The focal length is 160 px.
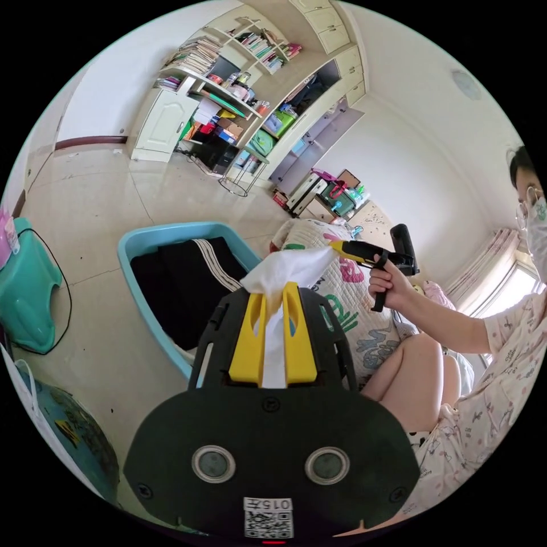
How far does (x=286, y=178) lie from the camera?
123.30 inches

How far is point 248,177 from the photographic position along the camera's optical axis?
8.275 ft

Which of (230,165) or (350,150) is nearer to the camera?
(230,165)

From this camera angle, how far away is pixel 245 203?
1.970 metres

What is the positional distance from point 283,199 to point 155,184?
2.390 m

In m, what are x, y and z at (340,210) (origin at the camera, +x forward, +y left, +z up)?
(2.678, -1.216, 1.288)

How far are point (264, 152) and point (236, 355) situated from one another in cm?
305.6

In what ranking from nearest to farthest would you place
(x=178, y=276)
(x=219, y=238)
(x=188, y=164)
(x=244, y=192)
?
1. (x=178, y=276)
2. (x=219, y=238)
3. (x=188, y=164)
4. (x=244, y=192)

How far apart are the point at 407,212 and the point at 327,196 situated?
1.705m

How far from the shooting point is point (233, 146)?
1.677 m

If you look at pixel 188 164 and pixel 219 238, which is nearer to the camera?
pixel 219 238

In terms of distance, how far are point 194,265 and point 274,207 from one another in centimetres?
246.1

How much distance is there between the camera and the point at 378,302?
27.7 cm

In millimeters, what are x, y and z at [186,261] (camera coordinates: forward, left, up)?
(476, 292, 61)

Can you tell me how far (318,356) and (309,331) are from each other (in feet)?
0.051

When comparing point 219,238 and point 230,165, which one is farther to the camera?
point 230,165

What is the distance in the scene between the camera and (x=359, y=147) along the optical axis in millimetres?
2303

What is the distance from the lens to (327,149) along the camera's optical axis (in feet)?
8.422

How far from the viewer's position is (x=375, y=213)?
2.665 metres

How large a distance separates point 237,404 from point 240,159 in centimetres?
301.2

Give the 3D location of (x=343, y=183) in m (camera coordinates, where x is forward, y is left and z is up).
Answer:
(2.432, -1.243, 1.744)

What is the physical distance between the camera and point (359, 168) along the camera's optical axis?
248.0 cm

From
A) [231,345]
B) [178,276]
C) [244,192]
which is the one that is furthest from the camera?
[244,192]
